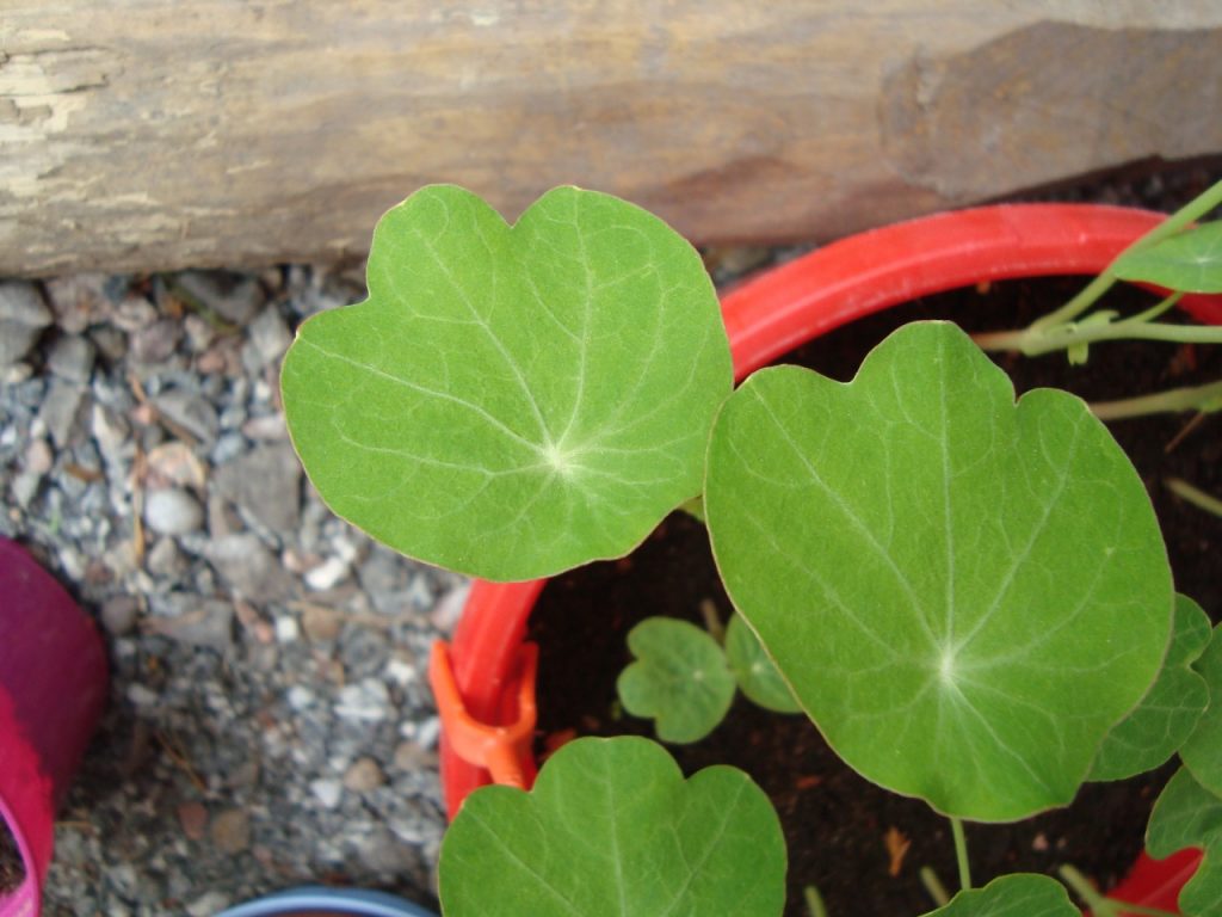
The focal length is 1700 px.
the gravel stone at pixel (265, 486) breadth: 2 centimetres
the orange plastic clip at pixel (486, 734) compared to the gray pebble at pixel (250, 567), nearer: The orange plastic clip
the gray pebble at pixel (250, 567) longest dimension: 3 centimetres
